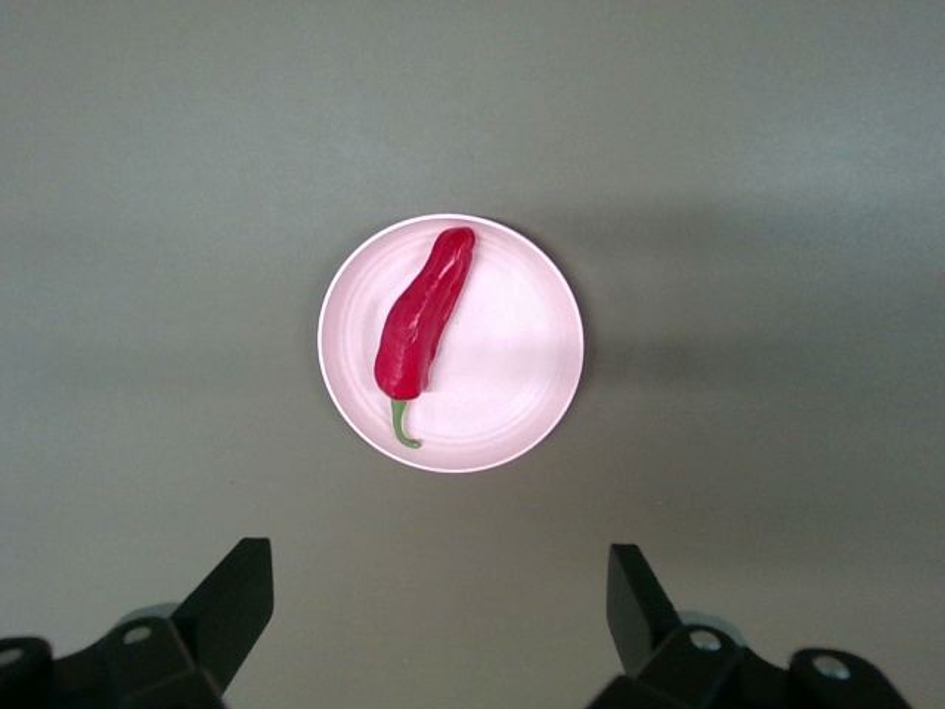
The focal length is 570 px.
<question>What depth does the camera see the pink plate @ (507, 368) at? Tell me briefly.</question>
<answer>Close to 17.6 inches.</answer>
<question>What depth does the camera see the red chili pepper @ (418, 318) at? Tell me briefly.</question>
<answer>Close to 15.8 inches.</answer>
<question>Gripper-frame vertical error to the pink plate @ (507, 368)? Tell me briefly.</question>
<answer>Just 1.2 inches up.</answer>
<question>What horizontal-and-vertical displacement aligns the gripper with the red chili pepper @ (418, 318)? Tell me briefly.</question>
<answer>About 1.2 inches left and 2.8 inches up.</answer>
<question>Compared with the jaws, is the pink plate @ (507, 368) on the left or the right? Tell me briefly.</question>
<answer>Right!</answer>
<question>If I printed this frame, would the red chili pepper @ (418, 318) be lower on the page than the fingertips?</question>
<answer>No.</answer>
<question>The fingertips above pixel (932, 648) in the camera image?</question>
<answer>Yes.</answer>
